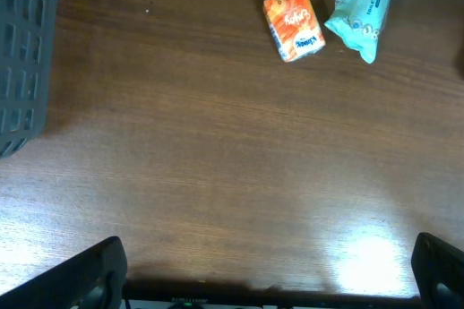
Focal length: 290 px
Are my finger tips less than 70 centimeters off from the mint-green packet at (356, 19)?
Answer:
Yep
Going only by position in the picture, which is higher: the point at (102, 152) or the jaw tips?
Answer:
The point at (102, 152)
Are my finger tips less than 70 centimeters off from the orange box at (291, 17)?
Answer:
Yep
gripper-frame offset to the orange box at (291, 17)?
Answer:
Right: 2.4 centimeters, up: 6.0 centimeters, forward: 30.5 centimeters
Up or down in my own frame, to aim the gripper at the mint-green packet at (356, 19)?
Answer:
Up
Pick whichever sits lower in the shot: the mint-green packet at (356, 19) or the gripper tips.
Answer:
The gripper tips
